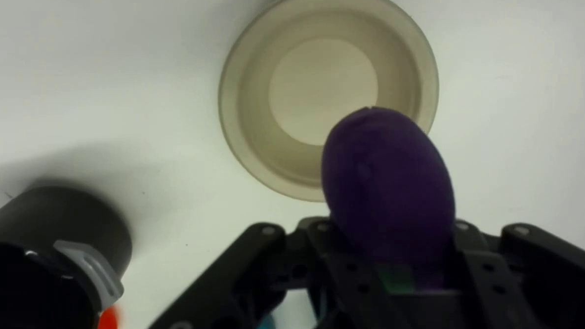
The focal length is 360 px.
<question>How far is the surface at 517,314 from me, looking through this camera? (in cm) No need to be exact. Write numbers in words.</question>
<answer>Eight centimetres</answer>
<question>Tell me how far it is between the surface at 20,240 and the surface at 573,171. (in cm) No need to be exact. Write numbers in words.</question>
<answer>Forty-five centimetres</answer>
<question>Between the surface at 482,39 and the surface at 195,308, how far is it? (in cm) No need to be exact. Write numbers in words.</question>
<answer>Twenty-nine centimetres</answer>
<question>What's the distance from my viewpoint to the surface at 573,171? (in cm) No need to be exact. Write numbers in words.</question>
<answer>Thirty-four centimetres</answer>
<question>Depth order question: does the surface at 407,314 come after the surface at 482,39 going away from the camera?</question>
<answer>No</answer>
